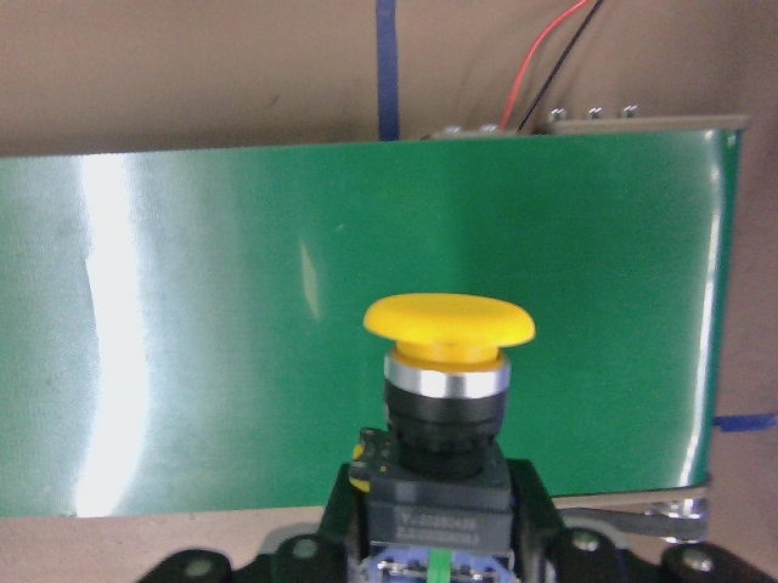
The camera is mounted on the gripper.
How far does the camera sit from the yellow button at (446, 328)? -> 14.1 cm
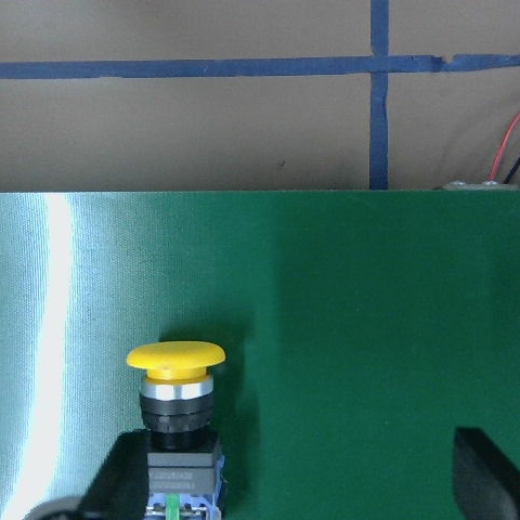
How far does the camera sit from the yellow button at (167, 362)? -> 20.1 cm
